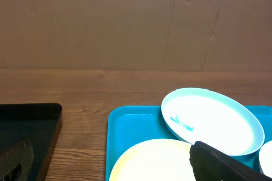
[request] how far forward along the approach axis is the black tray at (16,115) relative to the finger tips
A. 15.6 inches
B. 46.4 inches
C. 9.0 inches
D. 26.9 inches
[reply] C.
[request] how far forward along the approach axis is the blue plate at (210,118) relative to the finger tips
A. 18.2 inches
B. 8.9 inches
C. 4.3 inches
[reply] B.
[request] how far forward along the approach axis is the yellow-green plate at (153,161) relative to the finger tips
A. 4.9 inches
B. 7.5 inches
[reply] A.
